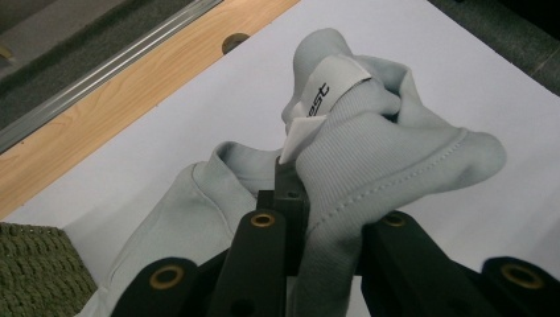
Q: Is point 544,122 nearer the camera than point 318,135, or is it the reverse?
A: Closer: point 318,135
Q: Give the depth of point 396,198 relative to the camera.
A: The depth is 7.6 centimetres.
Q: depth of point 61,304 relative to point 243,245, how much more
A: Just about 19.4 centimetres.
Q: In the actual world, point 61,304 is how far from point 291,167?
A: My estimate is 28.6 centimetres.
